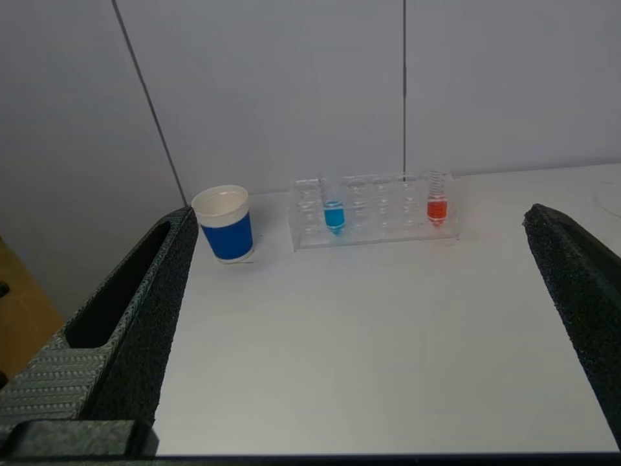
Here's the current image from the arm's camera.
Depth estimate for the spot at pixel (563, 74), please.
[a] 94 cm [b] 26 cm [c] 62 cm [d] 40 cm
c
What's the length of the vector from the spot at pixel (448, 353) to the spot at pixel (532, 371)?
[a] 8 cm [b] 17 cm
a
Verify: the spot at pixel (529, 102) has smaller depth from the camera than the spot at pixel (436, 390).
[a] Yes [b] No
b
87 cm: is the spot at pixel (448, 353) farther than that from the camera?
[a] Yes [b] No
b
distance from camera to the spot at pixel (532, 371)?
[a] 12 cm [b] 75 cm [c] 41 cm [d] 22 cm
c
Next, the distance between the spot at pixel (0, 206) and the spot at pixel (563, 74).
[a] 106 cm [b] 213 cm
a
